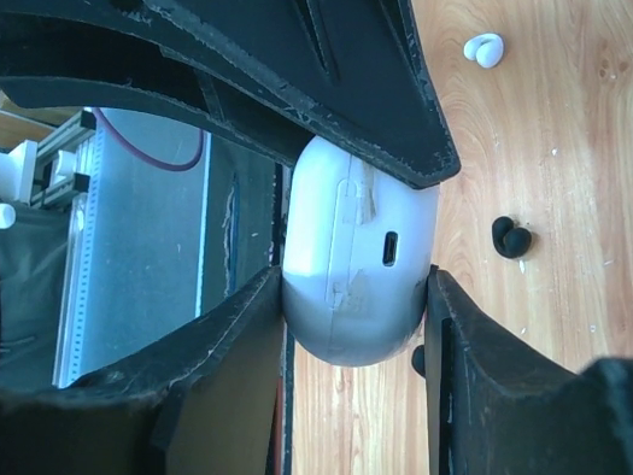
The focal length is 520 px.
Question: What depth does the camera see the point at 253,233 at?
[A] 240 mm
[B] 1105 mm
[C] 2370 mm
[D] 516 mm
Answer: D

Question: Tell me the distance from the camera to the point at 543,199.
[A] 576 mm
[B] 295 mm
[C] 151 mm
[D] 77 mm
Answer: B

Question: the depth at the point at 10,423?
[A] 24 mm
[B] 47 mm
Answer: B

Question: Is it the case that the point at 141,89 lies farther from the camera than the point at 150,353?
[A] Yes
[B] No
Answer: A

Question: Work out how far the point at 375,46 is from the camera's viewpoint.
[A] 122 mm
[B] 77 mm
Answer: A

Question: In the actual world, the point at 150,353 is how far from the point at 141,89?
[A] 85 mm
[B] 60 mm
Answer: A

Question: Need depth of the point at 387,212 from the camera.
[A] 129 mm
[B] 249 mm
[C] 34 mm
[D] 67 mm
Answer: A

